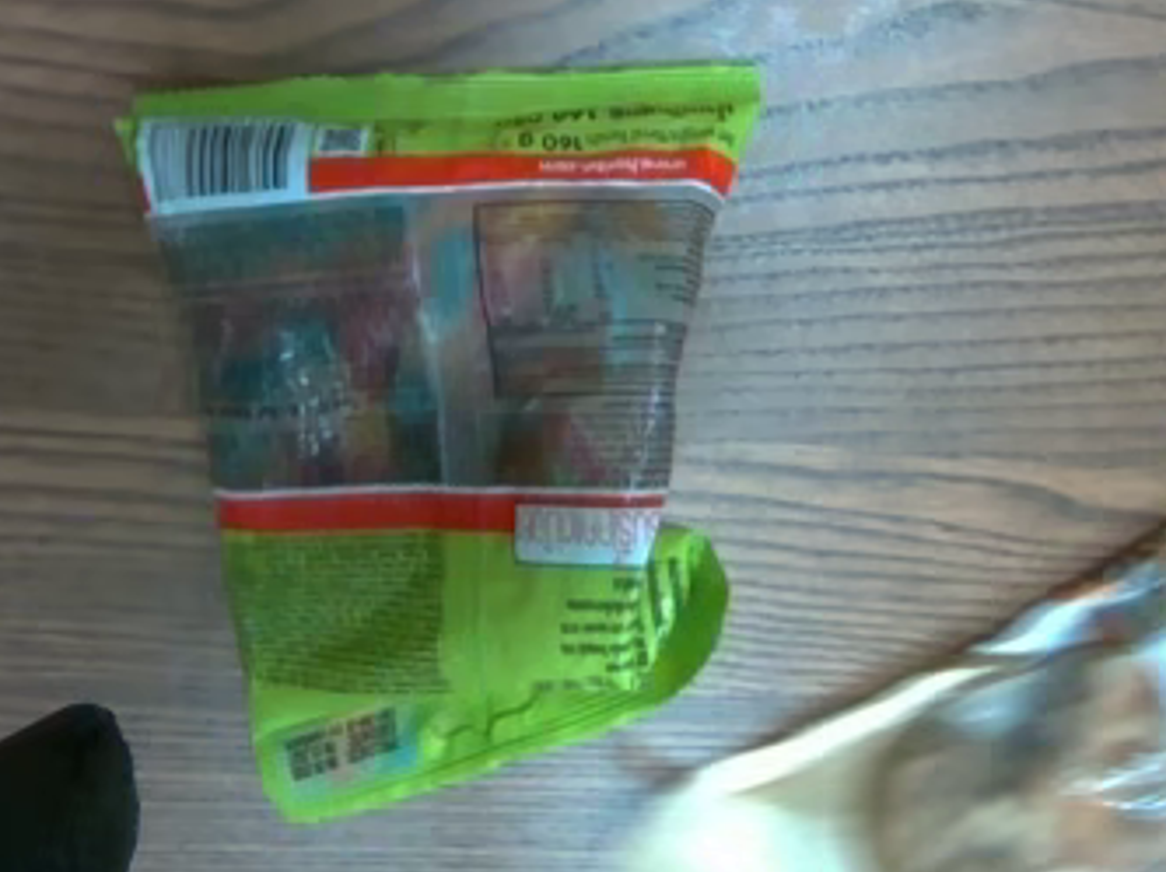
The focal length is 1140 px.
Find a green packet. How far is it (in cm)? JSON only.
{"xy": [435, 232], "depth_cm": 24.5}
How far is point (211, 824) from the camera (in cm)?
30.6
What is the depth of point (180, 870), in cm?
30.8
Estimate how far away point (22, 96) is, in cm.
25.9
